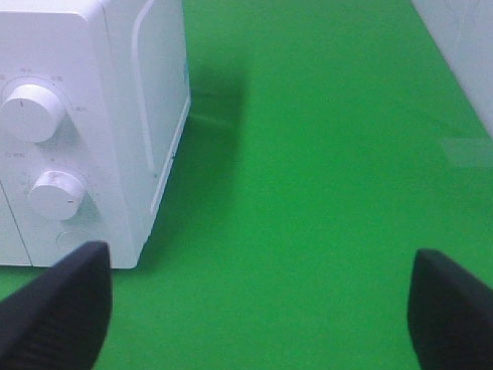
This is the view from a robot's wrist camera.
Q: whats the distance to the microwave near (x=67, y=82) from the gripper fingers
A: approximately 26 cm
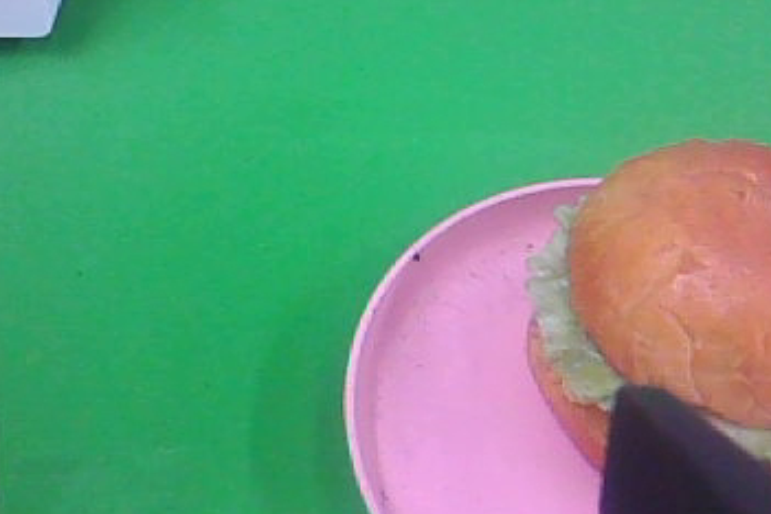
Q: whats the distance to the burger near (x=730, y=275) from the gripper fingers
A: approximately 23 cm
